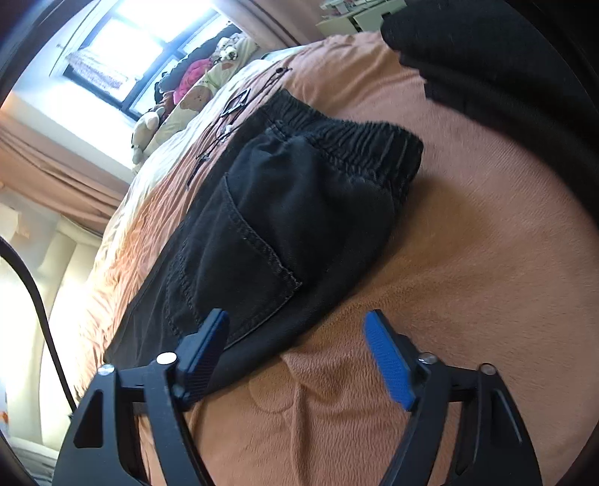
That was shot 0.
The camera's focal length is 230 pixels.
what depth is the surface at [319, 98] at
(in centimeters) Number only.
27.3
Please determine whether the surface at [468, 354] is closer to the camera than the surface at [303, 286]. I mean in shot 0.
Yes
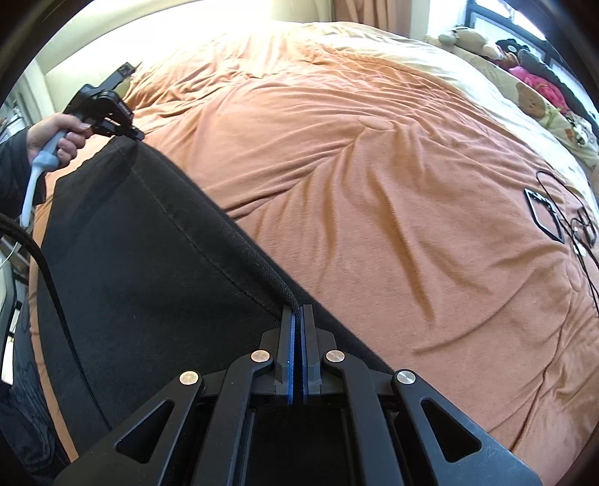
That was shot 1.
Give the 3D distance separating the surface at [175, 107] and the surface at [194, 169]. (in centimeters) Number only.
34.2
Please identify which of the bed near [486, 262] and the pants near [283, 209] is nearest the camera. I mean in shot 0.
bed
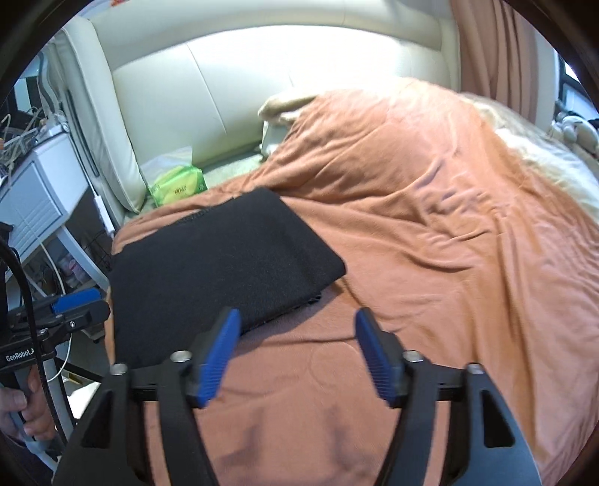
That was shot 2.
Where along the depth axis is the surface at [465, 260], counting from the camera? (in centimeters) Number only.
28.9
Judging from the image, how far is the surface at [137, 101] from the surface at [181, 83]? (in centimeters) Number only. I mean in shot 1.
19.1
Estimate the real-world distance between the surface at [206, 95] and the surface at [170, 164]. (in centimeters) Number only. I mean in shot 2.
19.7
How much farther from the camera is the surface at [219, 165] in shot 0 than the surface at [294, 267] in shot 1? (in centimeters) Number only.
8.6
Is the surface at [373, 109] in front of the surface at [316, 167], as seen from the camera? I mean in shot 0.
No
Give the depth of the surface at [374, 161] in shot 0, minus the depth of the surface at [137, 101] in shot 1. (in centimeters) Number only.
-34.5
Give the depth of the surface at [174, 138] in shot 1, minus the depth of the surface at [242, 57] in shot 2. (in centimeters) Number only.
-8.2
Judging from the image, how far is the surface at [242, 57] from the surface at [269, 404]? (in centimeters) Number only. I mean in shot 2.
73.1
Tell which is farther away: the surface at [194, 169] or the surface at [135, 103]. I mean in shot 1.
surface at [135, 103]
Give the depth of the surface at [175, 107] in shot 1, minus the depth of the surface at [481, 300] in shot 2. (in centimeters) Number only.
21.3
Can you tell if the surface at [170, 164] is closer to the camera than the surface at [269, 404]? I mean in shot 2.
No
